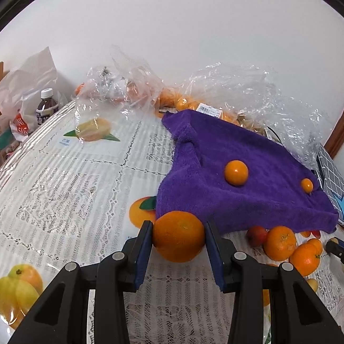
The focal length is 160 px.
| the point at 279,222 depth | 6.5 inches. |
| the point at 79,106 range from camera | 8.1 inches. |
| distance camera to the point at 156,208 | 6.1 inches. |
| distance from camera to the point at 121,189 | 6.5 inches. |
